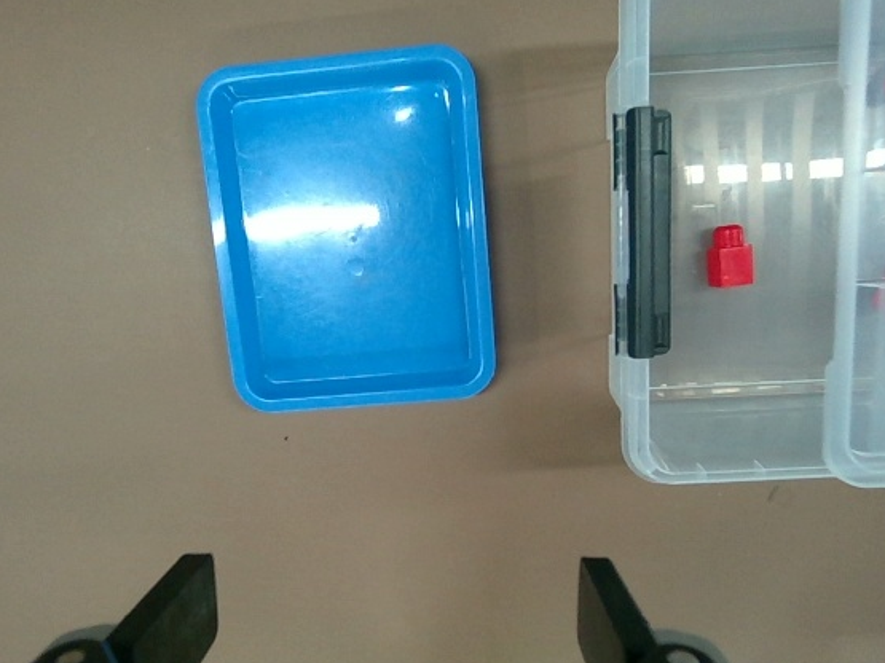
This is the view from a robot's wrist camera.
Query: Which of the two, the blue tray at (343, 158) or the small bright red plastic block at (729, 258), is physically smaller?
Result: The small bright red plastic block.
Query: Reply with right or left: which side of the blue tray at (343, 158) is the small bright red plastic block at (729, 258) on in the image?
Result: Right.
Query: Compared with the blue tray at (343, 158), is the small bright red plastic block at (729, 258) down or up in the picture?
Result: Down.
